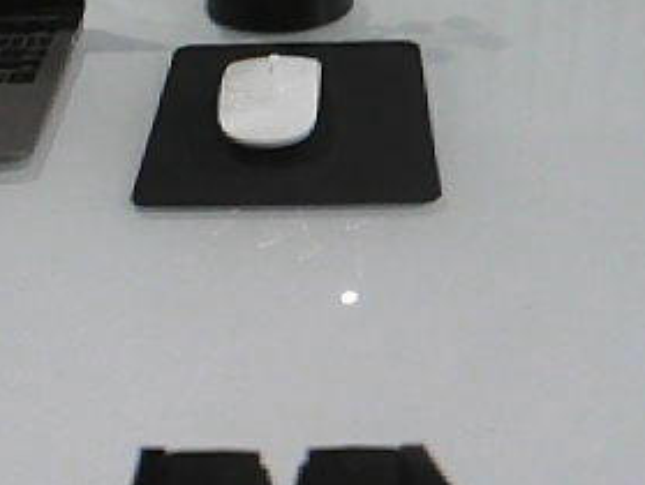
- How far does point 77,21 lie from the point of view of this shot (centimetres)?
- 78.0 cm
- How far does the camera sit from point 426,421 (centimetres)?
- 45.3 cm
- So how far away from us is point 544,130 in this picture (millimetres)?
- 655 mm
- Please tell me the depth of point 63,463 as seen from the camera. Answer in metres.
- 0.435 m
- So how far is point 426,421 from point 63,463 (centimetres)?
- 14.2 cm
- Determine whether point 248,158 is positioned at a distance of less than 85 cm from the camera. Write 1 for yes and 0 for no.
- 1
